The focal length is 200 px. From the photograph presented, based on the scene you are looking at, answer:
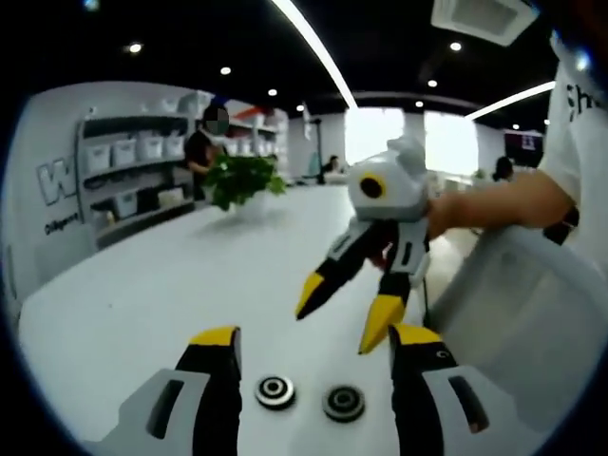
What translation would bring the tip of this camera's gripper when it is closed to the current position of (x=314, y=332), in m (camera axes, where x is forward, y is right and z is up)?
(0.149, 0.002, -0.080)

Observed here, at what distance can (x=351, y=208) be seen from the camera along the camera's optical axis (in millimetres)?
975

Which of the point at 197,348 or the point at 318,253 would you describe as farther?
the point at 318,253

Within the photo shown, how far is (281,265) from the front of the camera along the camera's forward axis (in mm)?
461

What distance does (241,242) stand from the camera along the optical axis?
60.3cm

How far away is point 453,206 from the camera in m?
0.215

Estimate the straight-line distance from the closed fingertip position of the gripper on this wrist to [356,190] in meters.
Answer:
0.131

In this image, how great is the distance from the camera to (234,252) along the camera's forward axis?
0.536 metres

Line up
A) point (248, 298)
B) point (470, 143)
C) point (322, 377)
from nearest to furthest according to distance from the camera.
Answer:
1. point (322, 377)
2. point (248, 298)
3. point (470, 143)

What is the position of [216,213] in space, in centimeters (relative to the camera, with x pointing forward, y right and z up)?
(103.7, -52.6, 11.7)

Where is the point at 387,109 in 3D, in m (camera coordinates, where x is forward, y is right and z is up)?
(4.149, 1.927, 3.142)

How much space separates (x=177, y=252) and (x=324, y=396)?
600mm

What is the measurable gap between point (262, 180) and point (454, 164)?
509.9cm

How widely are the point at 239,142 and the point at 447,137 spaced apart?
186.16 inches

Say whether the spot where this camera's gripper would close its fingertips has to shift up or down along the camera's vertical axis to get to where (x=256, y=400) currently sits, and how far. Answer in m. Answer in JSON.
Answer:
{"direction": "down", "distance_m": 0.120}

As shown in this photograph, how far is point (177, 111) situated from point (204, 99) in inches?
17.55

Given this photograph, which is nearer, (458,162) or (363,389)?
(363,389)

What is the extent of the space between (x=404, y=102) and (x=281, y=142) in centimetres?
325.4

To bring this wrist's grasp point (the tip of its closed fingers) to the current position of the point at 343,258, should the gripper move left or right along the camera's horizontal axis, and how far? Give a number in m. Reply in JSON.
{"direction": "right", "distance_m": 0.029}

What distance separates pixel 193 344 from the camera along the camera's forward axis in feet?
0.258

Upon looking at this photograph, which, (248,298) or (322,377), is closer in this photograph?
(322,377)

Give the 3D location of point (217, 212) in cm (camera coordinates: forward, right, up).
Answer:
(105.5, -52.9, 12.4)

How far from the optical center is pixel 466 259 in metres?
0.227

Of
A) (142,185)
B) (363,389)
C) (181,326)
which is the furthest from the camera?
(142,185)

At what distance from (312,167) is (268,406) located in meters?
2.101

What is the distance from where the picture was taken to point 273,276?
1.357ft

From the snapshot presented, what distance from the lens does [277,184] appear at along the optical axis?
0.829 meters
